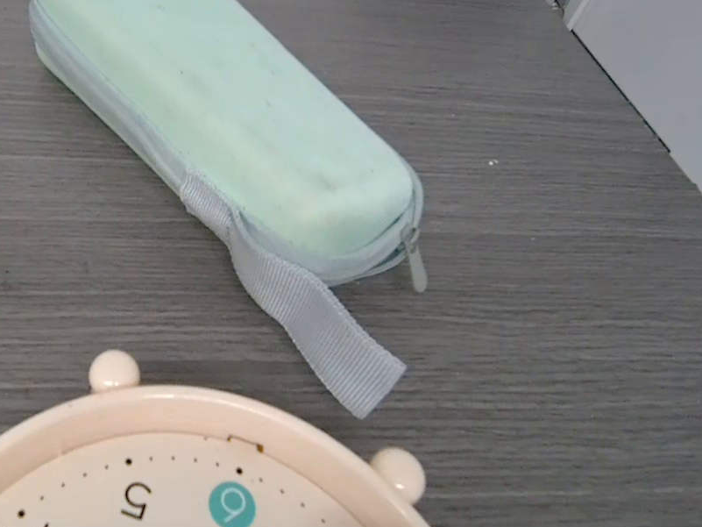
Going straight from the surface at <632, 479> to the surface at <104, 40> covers 21.2cm.
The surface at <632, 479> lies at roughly 20.7cm from the camera.
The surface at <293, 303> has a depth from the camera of 17.6cm.
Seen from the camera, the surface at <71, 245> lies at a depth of 18.2cm.
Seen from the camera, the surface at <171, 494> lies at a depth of 12.5cm.
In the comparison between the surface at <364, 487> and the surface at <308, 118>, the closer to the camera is the surface at <364, 487>.
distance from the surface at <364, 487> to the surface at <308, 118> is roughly 11.5cm
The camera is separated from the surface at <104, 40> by 19.3cm.
